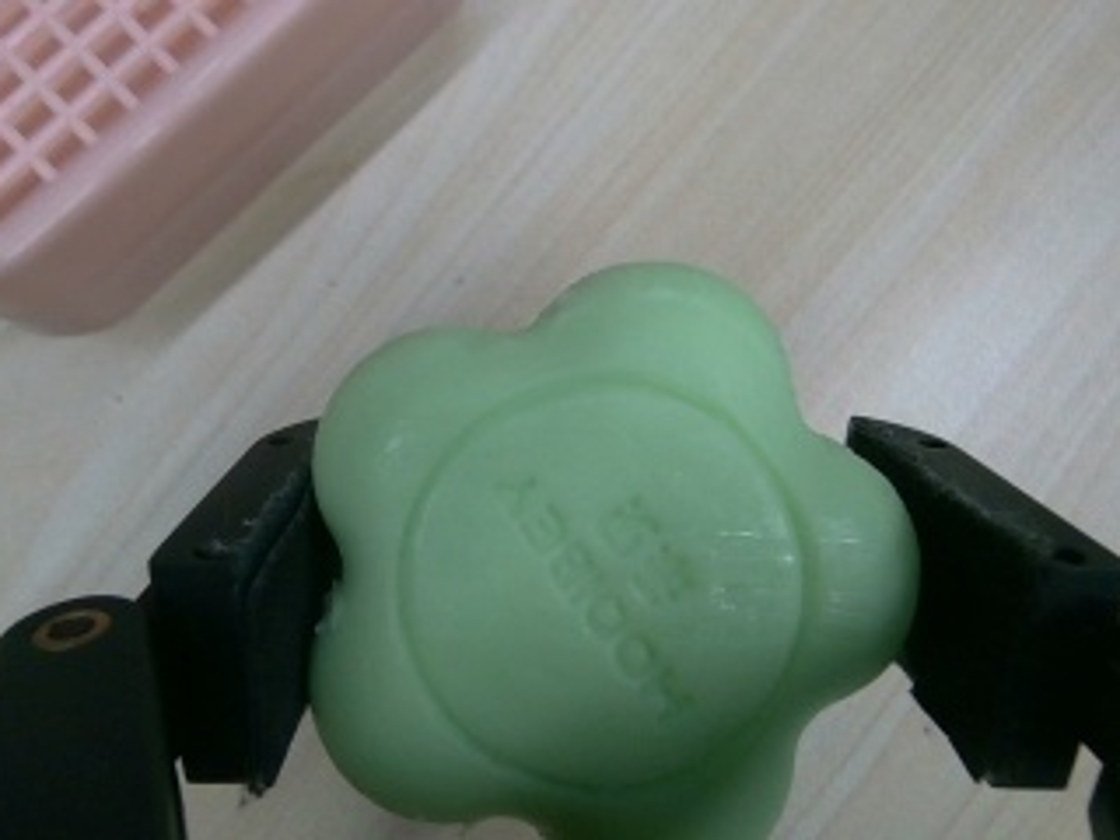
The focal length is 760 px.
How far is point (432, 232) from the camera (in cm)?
15.3
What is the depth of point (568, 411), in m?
0.071
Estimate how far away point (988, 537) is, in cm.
7.2
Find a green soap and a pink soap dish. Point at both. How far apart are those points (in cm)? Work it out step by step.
Green soap: at (628, 586), depth: about 6.9 cm
Pink soap dish: at (36, 141), depth: about 13.5 cm
Difference in the image plane: about 11.7 cm
Depth difference = 13.5 - 6.9 = 6.6 cm
Distance = sqrt(difference in the image plane^2 + depth difference^2) = sqrt(11.7^2 + 6.6^2) = 13.4 cm
